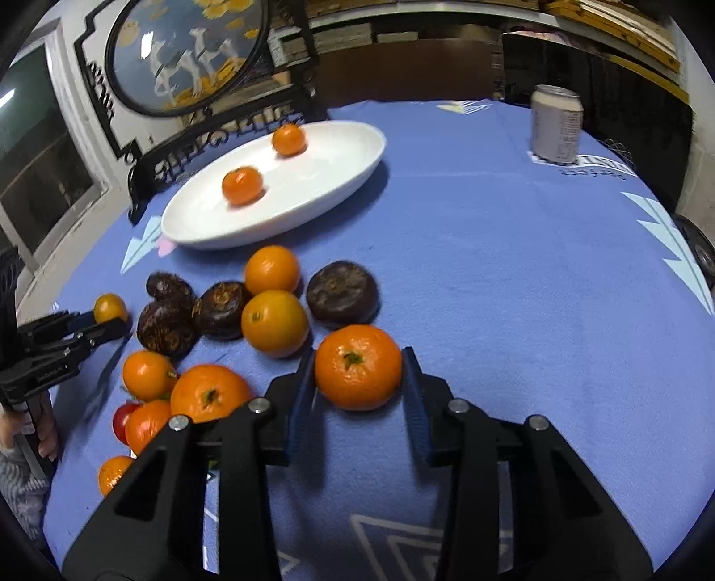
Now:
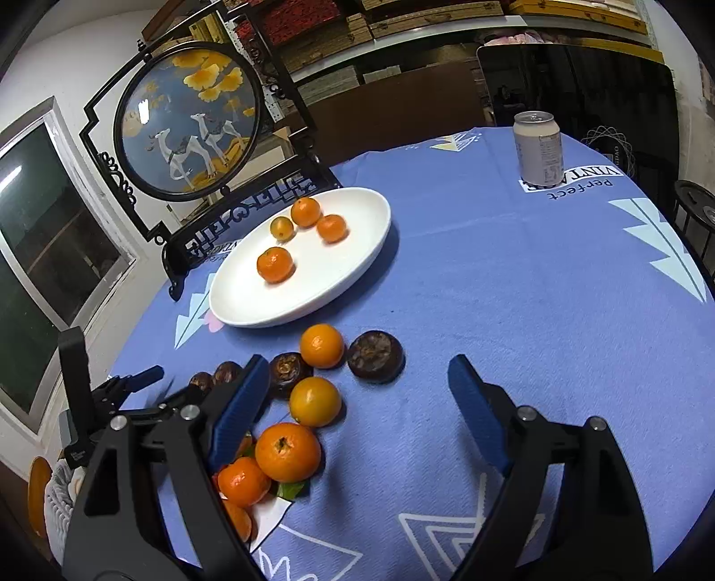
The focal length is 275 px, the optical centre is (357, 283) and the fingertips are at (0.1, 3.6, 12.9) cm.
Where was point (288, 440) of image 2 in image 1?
[219, 396]
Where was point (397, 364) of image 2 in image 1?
[372, 306]
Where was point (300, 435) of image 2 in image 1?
[232, 388]
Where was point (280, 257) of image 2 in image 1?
[248, 177]
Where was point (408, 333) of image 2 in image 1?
[390, 274]
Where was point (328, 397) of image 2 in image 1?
[266, 333]
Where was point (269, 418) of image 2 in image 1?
[195, 358]
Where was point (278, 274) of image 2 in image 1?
[243, 195]
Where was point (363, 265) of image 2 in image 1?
[339, 192]
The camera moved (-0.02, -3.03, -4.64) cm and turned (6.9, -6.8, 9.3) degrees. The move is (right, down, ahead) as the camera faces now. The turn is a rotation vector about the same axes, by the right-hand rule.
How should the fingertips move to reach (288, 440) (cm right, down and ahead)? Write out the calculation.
Match in image 1: (219, 396)
Lens distortion: too large to triangulate
Depth ~ 14.9 cm
Right of the camera ~ -4.4 cm
Down from the camera ~ 10.0 cm
From the fingertips = (right, down, depth) - fingertips = (-4.4, 10.0, 14.9) - (0.1, 3.6, 12.9) = (-4.5, 6.4, 2.0) cm
Between the fingers? no
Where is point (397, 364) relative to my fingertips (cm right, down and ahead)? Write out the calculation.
Match in image 1: (372, 306)
Lens distortion: too large to triangulate
Depth ~ 18.8 cm
Right of the camera ~ 2.8 cm
Down from the camera ~ 5.7 cm
From the fingertips = (right, down, depth) - fingertips = (2.8, 5.7, 18.8) - (0.1, 3.6, 12.9) = (2.7, 2.1, 5.9) cm
Between the fingers? no
